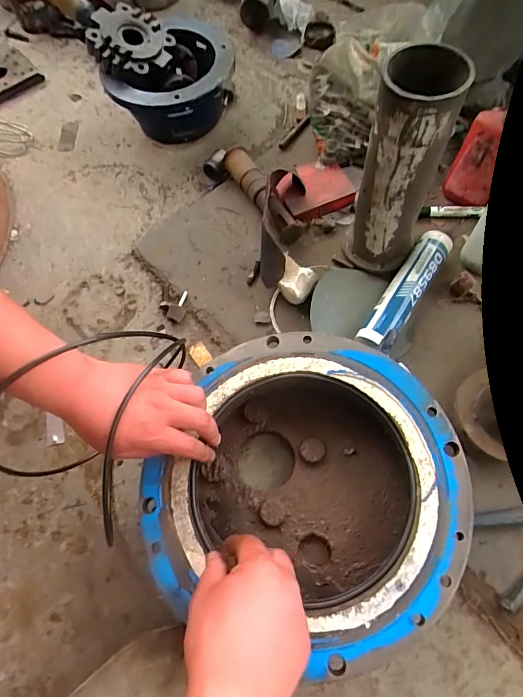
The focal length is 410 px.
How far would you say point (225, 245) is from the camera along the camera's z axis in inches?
27.63

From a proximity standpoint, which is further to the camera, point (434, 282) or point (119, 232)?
point (119, 232)

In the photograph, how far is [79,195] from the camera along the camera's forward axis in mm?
782

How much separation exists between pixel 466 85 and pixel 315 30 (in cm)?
66.8

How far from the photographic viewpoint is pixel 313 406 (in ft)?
1.846

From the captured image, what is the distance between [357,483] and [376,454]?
1.80 inches

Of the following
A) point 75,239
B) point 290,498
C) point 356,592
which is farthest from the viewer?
point 75,239

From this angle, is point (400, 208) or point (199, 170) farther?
point (199, 170)

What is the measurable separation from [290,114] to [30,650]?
97.0cm

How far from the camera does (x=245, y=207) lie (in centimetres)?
73.1

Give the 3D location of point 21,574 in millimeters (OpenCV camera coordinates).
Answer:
(-314, 297, 532)

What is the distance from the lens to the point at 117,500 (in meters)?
0.556

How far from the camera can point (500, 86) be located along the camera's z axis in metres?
0.781

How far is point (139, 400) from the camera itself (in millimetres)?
408

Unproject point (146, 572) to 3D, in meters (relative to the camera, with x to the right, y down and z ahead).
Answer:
(-0.149, 0.290, 0.526)

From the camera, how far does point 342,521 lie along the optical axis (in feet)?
1.623

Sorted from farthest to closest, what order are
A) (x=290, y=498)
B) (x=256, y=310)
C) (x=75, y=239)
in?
1. (x=75, y=239)
2. (x=256, y=310)
3. (x=290, y=498)

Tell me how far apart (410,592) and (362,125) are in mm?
684

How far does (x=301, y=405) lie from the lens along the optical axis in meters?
0.564

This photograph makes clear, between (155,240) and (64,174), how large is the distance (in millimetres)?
264

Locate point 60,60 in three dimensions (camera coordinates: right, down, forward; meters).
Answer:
(-0.473, -0.676, 0.955)

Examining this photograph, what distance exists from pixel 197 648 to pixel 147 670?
208 millimetres

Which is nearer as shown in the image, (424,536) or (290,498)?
(424,536)
